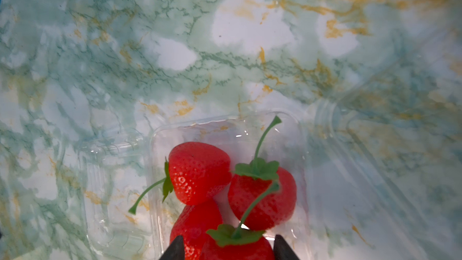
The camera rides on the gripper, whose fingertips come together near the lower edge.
1. Is the shiny red strawberry at pixel x=199, y=218 within a radius of 1 centimeter around the gripper fingertips? Yes or no?
no
